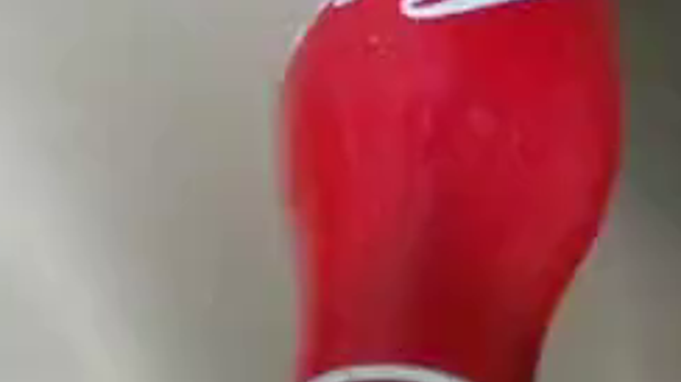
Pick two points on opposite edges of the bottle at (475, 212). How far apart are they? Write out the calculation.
Physical span ≈ 4.1 cm
Edge pixels: (288, 197), (597, 222)
Span in the image = √((597 - 288)² + (222 - 197)²) = 310 px
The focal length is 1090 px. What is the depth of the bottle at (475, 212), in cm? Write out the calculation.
Distance = focal length · physical span / span in the image = 1090 · 4.1 / 310 = 14.4 cm
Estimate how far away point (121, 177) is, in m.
0.32
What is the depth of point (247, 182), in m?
0.32
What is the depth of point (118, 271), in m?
0.35
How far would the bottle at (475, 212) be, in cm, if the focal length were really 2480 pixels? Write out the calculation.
Distance = focal length · physical span / span in the image = 2480 · 4.1 / 310 = 32.8 cm
